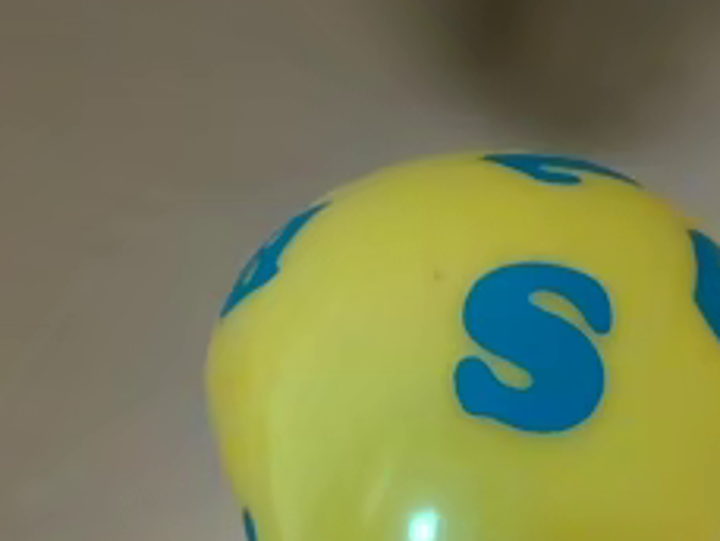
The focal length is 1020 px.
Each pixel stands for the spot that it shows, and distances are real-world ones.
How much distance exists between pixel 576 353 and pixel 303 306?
0.066 ft

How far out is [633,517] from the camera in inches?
2.40

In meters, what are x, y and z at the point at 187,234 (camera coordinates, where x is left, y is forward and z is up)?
(0.034, 0.215, 0.008)

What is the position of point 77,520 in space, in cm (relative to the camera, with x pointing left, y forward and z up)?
(6.2, 23.8, -5.5)

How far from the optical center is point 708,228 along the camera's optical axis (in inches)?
7.34

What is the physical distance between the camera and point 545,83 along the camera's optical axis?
0.619 feet

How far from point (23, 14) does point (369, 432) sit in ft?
0.575

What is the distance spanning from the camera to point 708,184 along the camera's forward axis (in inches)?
7.27

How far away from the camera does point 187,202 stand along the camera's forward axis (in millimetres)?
213

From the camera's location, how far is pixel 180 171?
0.696ft

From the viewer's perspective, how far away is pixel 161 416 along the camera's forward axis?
0.226 m

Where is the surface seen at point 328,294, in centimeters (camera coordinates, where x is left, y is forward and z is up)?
(0.2, 7.2, -0.2)

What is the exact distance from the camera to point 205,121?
0.683 ft

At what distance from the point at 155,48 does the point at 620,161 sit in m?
0.095

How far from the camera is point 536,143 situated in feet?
0.628
